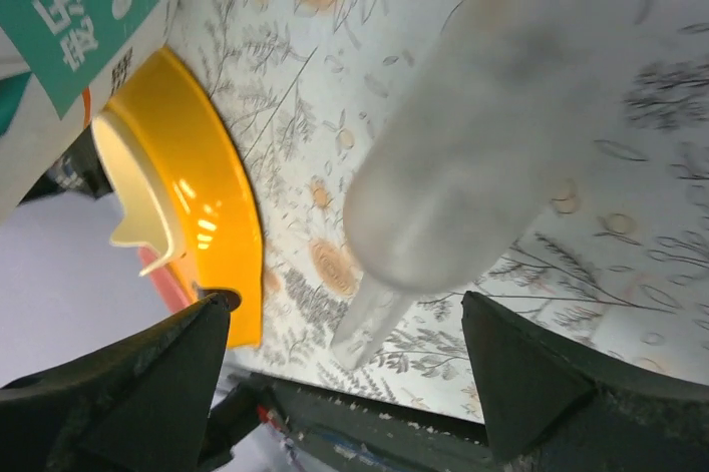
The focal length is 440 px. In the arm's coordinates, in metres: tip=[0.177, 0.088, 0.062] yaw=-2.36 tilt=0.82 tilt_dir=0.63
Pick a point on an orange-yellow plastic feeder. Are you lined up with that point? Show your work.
Orange-yellow plastic feeder: pixel (172, 165)
Going straight down, the gripper lands at: (435, 231)
Offset right in the picture ≈ -0.189 m
Offset up in the picture ≈ -0.043 m (as if seen from straight overhead; perspective puts the point's pixel above the landing spot)
Picture right, in the arm's axes = (cos(yaw), sin(yaw)) = (cos(-2.36), sin(-2.36)) = (-0.710, -0.704)
Picture up, in the arm's axes = (-sin(yaw), cos(yaw)) = (0.704, -0.710)
Move = offset right · picture right + offset up · picture up = -0.189 · (-0.710, -0.704) + (-0.043) · (0.704, -0.710) = (0.104, 0.164) m
New position = tip + move = (0.177, 0.088) + (0.104, 0.164) = (0.281, 0.252) m
Length of the move = √(0.104² + 0.164²) = 0.194 m
Lined up (within 0.02 m)? 0.194 ≥ 0.02, so no
